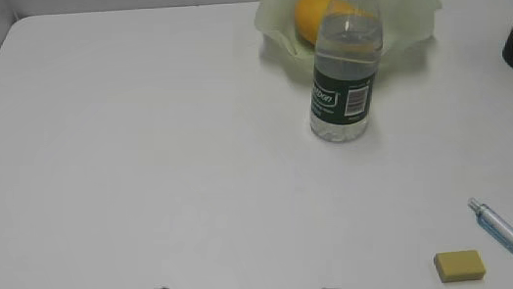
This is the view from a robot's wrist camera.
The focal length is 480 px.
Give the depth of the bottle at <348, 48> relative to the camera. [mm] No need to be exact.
416 millimeters.
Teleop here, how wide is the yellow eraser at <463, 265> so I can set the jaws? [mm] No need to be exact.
23 millimeters.
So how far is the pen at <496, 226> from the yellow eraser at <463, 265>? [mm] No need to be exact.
55 millimeters.
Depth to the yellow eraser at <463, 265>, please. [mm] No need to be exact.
379 millimeters.
